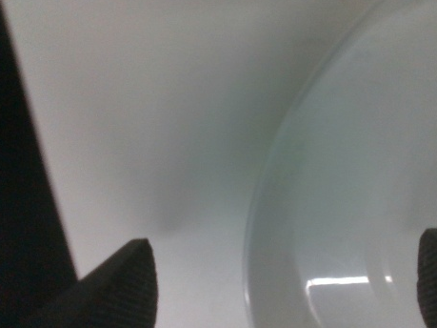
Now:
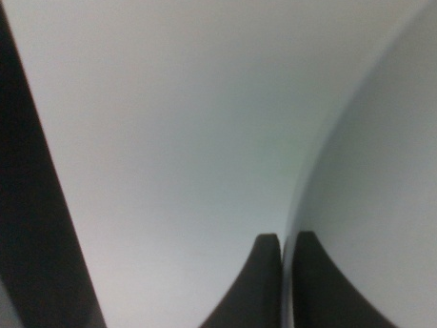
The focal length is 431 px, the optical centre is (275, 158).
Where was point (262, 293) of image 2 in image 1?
on the gripper
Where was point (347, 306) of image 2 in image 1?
on the gripper
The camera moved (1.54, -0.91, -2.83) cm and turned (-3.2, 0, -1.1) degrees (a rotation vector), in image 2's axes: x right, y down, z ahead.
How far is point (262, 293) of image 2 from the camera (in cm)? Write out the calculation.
Same point in image 1: it moves with the camera, so can't triangulate
Depth by eye ≈ 9.0 cm
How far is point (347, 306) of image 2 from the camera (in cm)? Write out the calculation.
Same point in image 1: it moves with the camera, so can't triangulate
Depth by eye ≈ 8.1 cm
